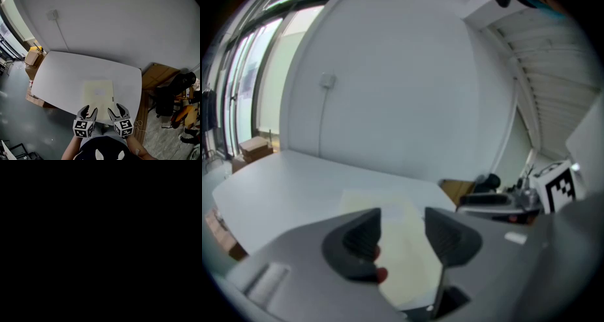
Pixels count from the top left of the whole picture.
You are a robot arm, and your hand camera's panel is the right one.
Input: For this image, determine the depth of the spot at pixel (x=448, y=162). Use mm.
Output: The depth is 867 millimetres.
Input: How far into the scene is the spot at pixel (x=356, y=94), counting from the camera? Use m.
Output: It's 0.510 metres away.
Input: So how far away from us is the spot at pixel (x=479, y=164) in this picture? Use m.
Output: That's 1.033 metres.
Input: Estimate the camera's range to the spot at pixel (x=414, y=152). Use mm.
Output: I'd say 748 millimetres.
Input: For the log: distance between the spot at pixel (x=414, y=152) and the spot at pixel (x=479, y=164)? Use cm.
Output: Best guess: 90.5 centimetres.
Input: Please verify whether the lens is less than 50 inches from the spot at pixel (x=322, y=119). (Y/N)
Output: Y.
